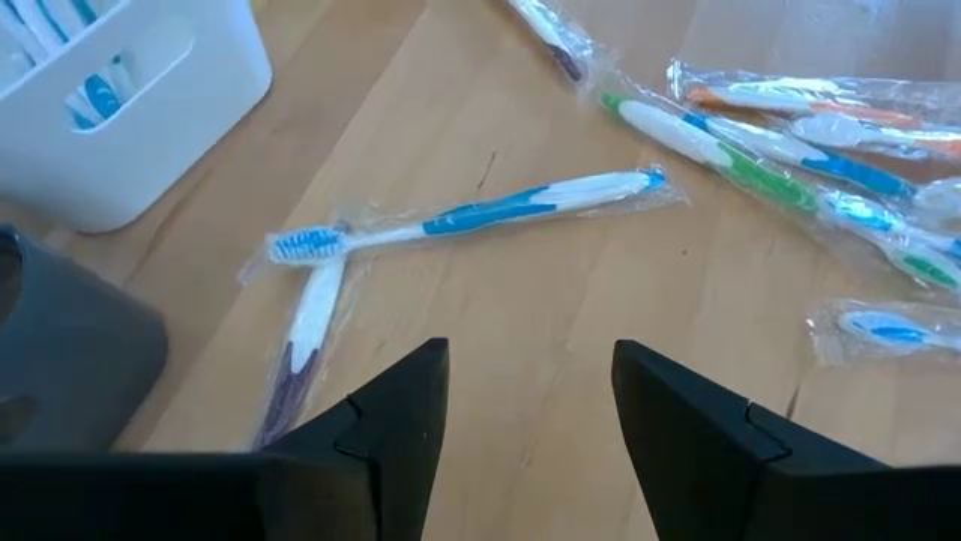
> Relative distance to fingertips: is the grey bin at pixel (81, 332) or the blue-and-white toothbrush at pixel (302, 247) closer?
blue-and-white toothbrush
